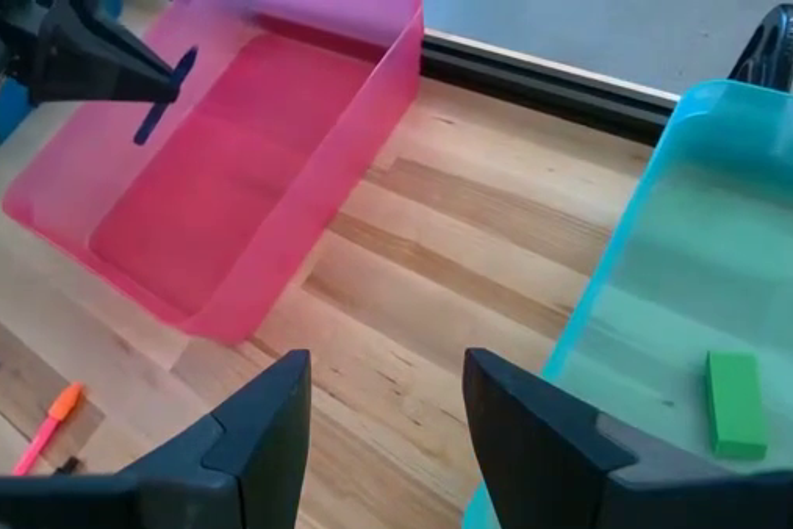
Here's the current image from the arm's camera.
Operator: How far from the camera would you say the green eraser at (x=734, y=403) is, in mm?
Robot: Roughly 242 millimetres.
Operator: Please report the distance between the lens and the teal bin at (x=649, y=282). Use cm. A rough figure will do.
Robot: Estimated at 28 centimetres.
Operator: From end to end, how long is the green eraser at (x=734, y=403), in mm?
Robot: Maybe 51 millimetres.
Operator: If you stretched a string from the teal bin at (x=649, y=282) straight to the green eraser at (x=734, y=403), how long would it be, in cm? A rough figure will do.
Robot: ~7 centimetres
